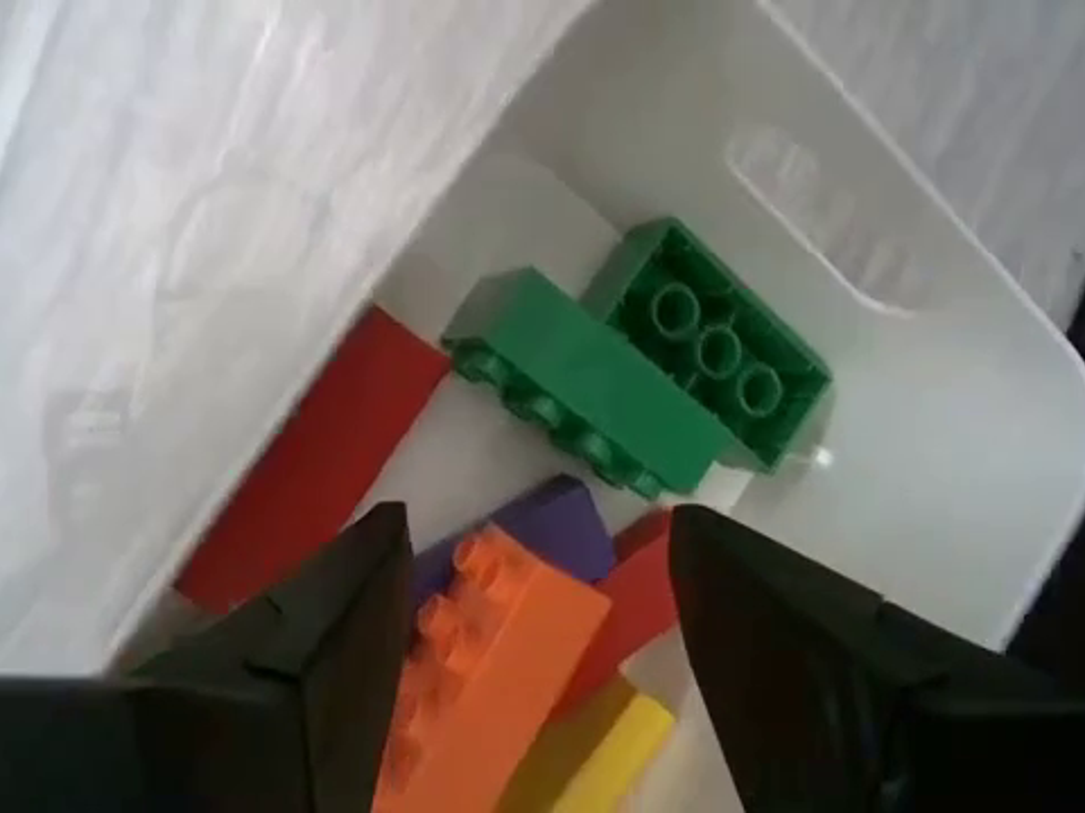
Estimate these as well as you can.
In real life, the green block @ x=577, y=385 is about 2.7 inches long.
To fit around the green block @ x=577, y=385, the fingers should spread 1.1 inches.
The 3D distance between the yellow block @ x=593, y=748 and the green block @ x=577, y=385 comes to 3.6 inches.
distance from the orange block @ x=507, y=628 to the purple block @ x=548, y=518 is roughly 1.6 inches
